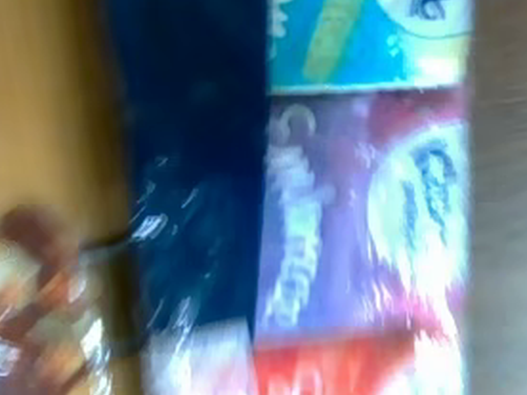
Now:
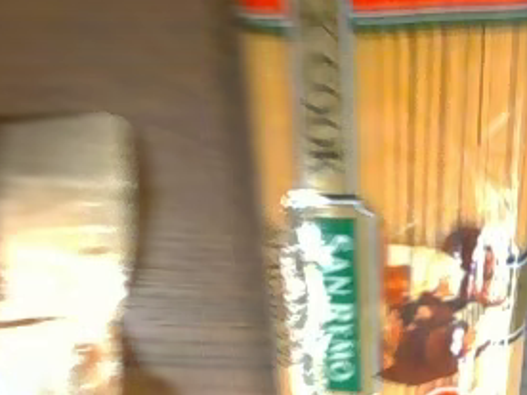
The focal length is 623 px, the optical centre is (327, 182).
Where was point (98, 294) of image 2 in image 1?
out of view
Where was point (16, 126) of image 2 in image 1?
out of view
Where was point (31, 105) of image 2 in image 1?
out of view
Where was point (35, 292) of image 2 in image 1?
out of view
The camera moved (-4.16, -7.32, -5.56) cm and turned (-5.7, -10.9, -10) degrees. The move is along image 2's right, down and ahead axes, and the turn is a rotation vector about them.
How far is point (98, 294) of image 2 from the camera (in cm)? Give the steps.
Same point in image 1: out of view, so can't triangulate
Depth by eye ~ 22.3 cm
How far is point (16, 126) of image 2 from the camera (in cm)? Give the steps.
Same point in image 1: out of view, so can't triangulate
Depth by eye ~ 22.1 cm
